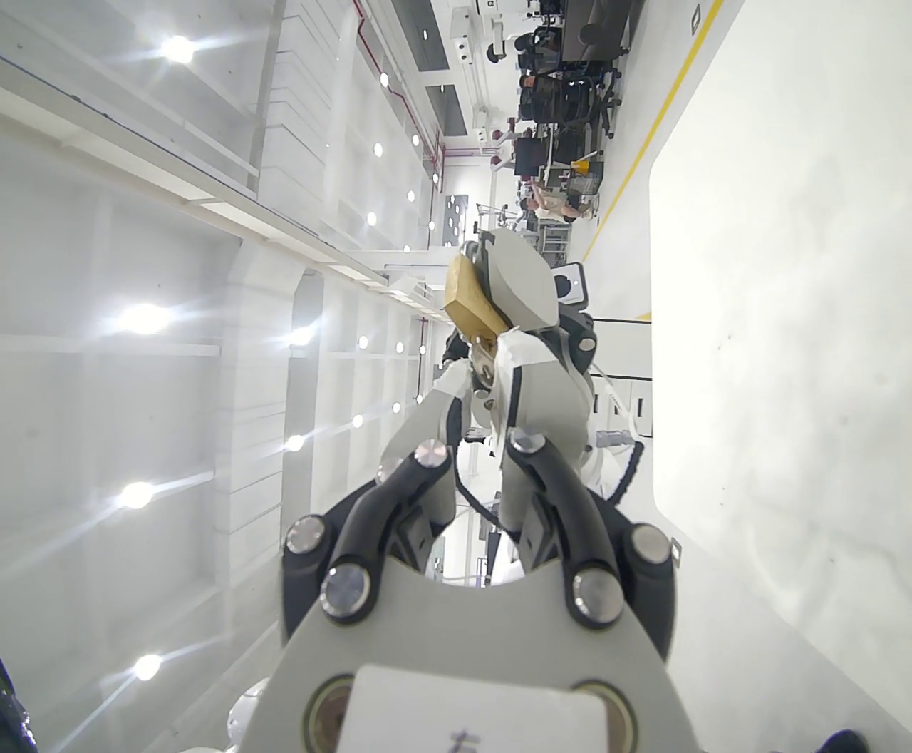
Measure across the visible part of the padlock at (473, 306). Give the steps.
True size: about 1.8 cm
Edges: (452, 320), (487, 298)
Apparent size = sqrt((487 - 452)^2 + (320 - 298)^2) = 41 px
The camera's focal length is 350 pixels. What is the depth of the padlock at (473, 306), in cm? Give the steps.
Distance from the camera = focal length * true size / apparent size = 350 * 1.8 / 41 = 15.4 cm
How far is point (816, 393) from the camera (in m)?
0.242
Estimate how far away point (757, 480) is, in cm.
30.9
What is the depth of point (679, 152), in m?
0.489
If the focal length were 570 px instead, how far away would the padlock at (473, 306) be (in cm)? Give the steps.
Distance from the camera = focal length * true size / apparent size = 570 * 1.8 / 41 = 25.0 cm
